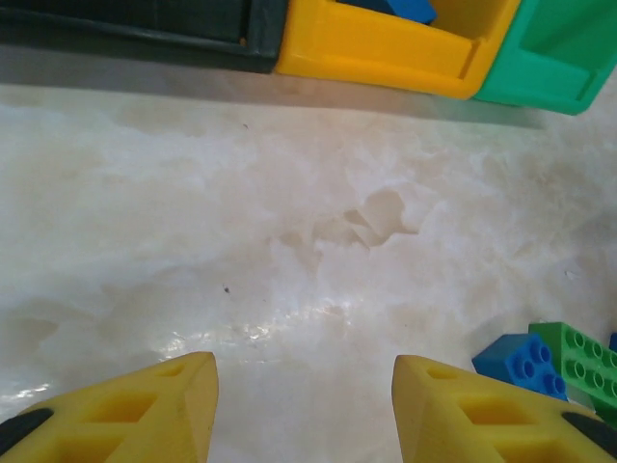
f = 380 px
<question>Can you tell me which way the gripper should slide sideways to avoid the green brick at (583,356)?</question>
<answer>Left.</answer>
<question>Would a leftward move of the gripper carry it away from the blue brick at (521,362)? (yes/no)</question>
<answer>Yes.</answer>
<question>Does the gripper overshoot the blue brick at (521,362) with its fingertips when it advances 100 mm in its pointing direction? (yes/no)</question>
<answer>Yes.</answer>
